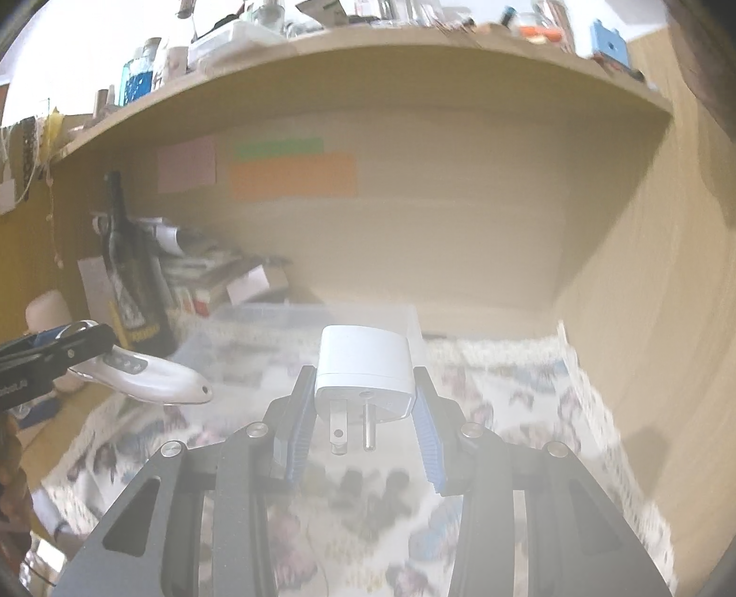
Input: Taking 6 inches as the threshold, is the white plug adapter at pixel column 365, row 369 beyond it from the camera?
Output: Nope
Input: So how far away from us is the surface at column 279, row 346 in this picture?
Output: From the viewpoint of this photo, the surface at column 279, row 346 is 15.4 inches away.
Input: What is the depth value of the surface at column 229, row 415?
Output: The surface at column 229, row 415 lies at roughly 10.7 inches from the camera.
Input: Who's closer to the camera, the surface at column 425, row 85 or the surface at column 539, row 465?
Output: The surface at column 425, row 85 and the surface at column 539, row 465 differ in depth, and the closer of them is the surface at column 539, row 465.
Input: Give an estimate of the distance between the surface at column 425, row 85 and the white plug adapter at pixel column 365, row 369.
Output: Taking depth into account, the surface at column 425, row 85 and the white plug adapter at pixel column 365, row 369 are 10.7 inches apart.
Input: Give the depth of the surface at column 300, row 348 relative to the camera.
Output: The surface at column 300, row 348 is at a depth of 15.4 inches.
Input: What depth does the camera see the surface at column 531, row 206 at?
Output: Seen from the camera, the surface at column 531, row 206 lies at a depth of 13.8 inches.
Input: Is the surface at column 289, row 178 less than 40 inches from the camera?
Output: Yep
